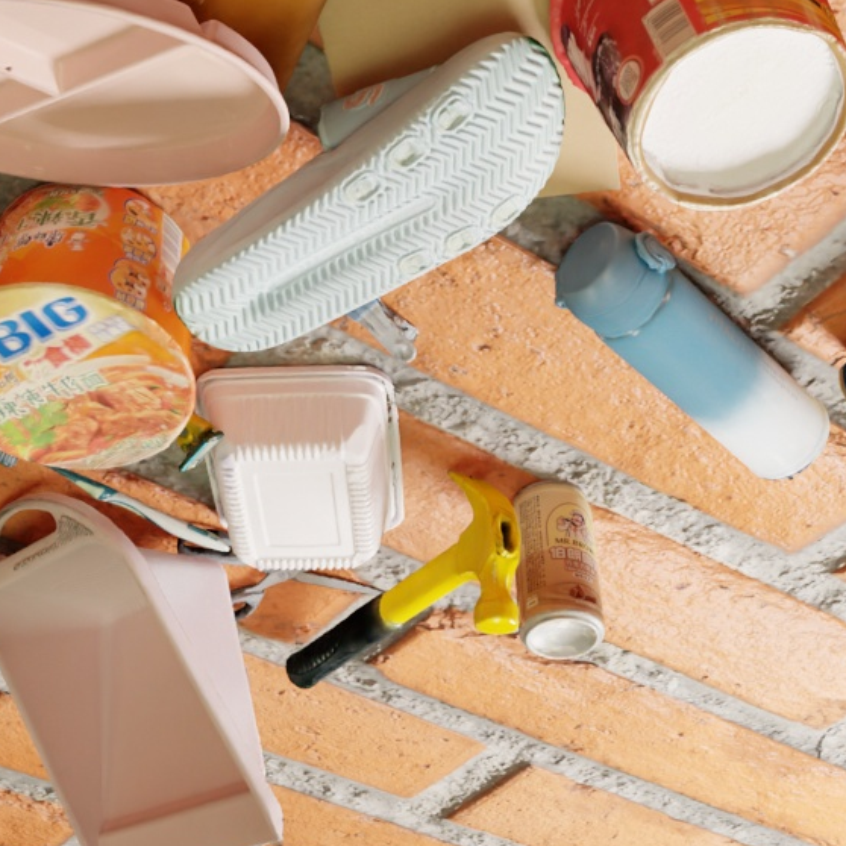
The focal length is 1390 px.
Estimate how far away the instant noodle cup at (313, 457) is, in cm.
96.0
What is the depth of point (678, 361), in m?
0.825
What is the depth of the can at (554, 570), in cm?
97.6
